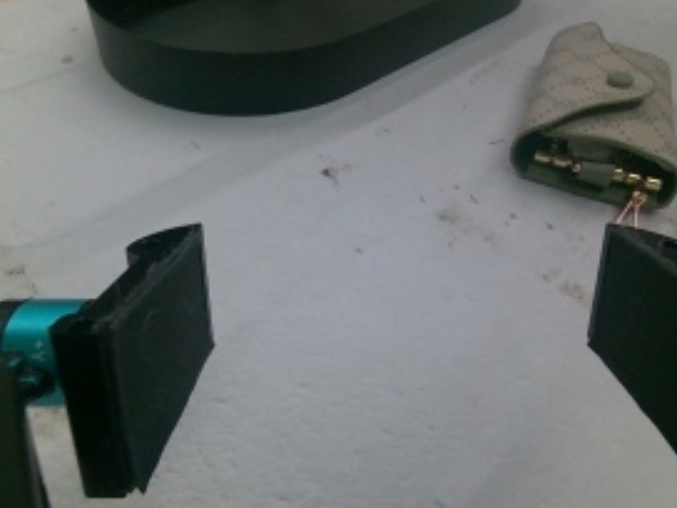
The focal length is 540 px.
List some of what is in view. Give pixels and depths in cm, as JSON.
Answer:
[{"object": "pouch", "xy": [596, 108], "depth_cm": 21.5}]

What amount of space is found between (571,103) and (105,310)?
0.20 meters

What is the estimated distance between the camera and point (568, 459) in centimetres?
14.0

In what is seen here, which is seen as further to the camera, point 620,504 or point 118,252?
point 118,252

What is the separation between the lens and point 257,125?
241mm

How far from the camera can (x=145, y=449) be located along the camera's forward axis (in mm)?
76

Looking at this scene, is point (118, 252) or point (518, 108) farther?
point (518, 108)

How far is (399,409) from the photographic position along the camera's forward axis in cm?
14.9

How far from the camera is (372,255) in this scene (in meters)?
0.19

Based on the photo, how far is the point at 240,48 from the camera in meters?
0.29

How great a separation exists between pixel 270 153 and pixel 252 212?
3.8 cm

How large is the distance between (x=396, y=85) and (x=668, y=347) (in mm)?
215

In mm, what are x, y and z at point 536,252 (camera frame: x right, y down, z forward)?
(72, 0, 193)

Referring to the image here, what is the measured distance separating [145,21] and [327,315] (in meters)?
0.23

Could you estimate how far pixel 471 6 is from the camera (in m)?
0.30

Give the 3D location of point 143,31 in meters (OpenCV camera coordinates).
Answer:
(-0.106, -0.122, 0.296)

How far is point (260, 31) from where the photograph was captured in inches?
11.90

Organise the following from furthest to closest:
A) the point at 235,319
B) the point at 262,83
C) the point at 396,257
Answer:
the point at 262,83 > the point at 396,257 > the point at 235,319
